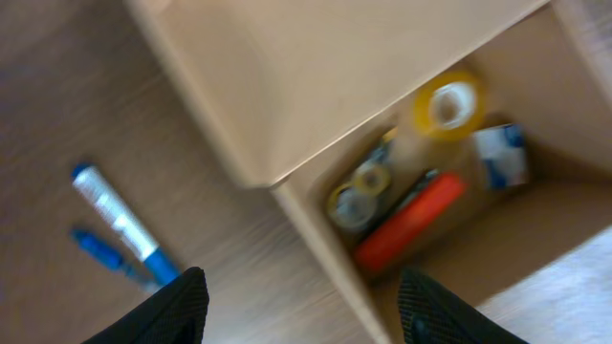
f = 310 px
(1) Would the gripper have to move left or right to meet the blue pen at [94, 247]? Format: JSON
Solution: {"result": "left"}
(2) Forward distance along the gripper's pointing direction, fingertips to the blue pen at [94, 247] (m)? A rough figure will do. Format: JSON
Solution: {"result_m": 0.15}
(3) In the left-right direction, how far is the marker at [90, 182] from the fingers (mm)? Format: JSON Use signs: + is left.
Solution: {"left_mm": 189}
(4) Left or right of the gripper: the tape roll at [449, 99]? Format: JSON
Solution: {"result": "right"}
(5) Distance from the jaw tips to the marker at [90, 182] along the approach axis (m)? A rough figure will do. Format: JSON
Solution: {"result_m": 0.17}
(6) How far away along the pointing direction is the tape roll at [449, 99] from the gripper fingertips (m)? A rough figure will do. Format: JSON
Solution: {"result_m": 0.18}
